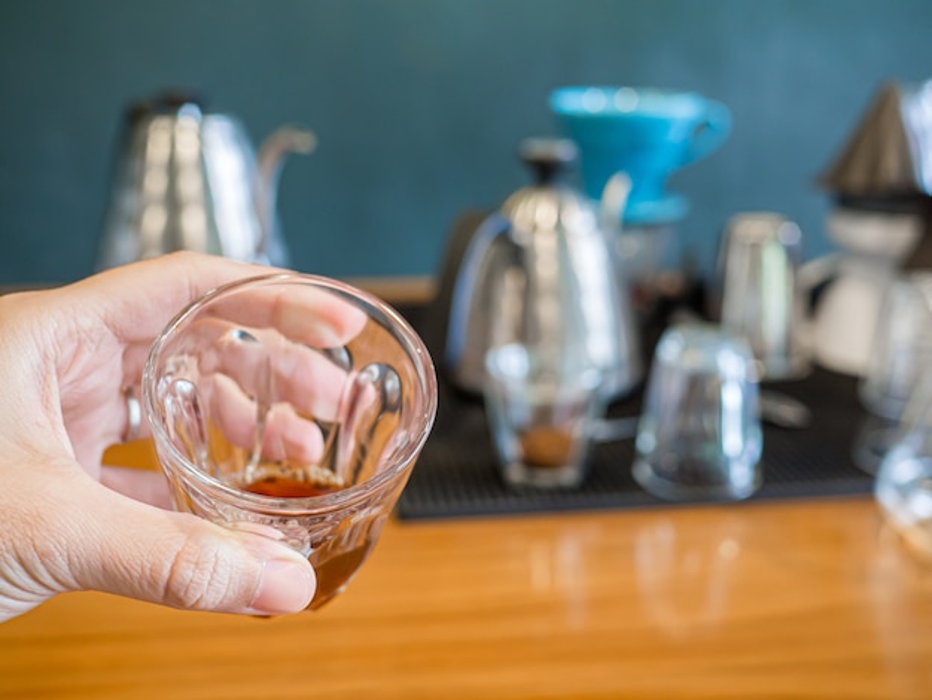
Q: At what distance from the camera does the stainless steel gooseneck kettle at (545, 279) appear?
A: I'd say 44.9 inches.
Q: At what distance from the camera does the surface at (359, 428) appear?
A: I'd say 29.0 inches.
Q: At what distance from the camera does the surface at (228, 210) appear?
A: I'd say 48.2 inches.
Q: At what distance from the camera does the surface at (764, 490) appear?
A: I'd say 39.3 inches.
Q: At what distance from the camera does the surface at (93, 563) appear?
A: I'd say 24.9 inches.
